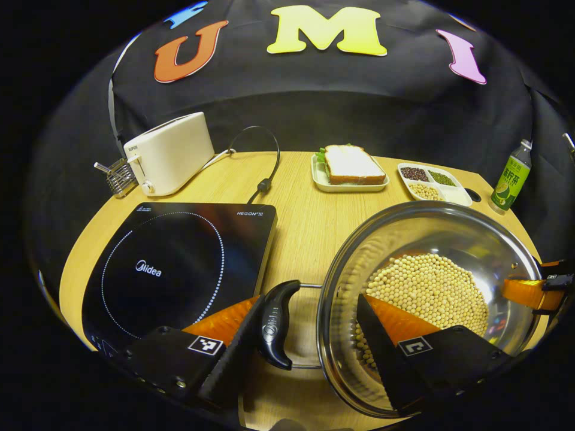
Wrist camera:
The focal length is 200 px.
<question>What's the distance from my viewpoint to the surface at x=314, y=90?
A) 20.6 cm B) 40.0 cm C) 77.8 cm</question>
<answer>B) 40.0 cm</answer>
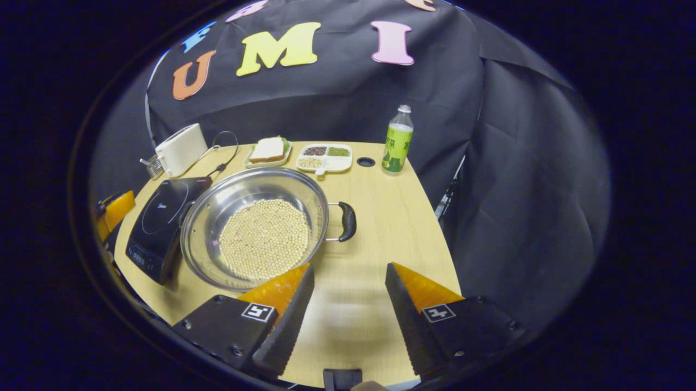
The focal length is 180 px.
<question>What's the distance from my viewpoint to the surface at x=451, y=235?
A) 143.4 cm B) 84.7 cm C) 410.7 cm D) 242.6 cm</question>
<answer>B) 84.7 cm</answer>
